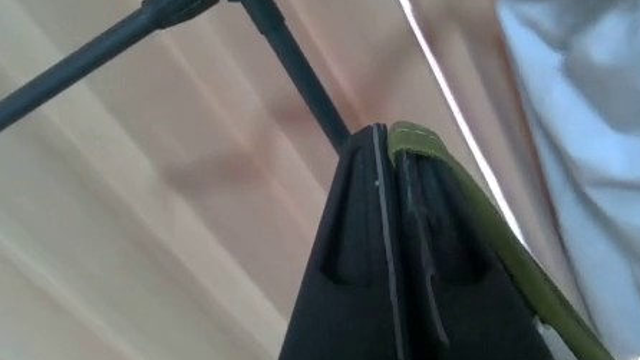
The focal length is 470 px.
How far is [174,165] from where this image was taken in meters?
0.574

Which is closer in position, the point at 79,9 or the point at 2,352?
the point at 79,9

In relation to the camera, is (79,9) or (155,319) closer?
(79,9)

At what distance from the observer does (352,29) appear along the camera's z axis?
49.7 cm

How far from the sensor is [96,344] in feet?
2.310

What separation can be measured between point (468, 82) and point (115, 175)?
43.9cm

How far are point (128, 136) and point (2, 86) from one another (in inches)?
5.14

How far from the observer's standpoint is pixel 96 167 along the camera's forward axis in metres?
0.556

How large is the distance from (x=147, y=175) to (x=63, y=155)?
0.298ft

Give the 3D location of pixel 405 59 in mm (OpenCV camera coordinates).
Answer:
(99, -139, 523)

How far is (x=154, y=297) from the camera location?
671 mm

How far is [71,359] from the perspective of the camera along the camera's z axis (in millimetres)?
711

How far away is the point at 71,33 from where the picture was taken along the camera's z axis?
485 millimetres

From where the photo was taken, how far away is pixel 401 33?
1.664 ft

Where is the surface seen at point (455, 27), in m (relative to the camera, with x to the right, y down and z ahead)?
(0.157, -0.176, 0.520)

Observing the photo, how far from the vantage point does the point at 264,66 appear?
53.2cm

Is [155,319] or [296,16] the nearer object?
[296,16]

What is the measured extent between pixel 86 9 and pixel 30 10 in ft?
0.174

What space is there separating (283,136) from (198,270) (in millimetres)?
222

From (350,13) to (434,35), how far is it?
0.102 meters

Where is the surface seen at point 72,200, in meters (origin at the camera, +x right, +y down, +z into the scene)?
(-0.297, 0.023, 0.582)
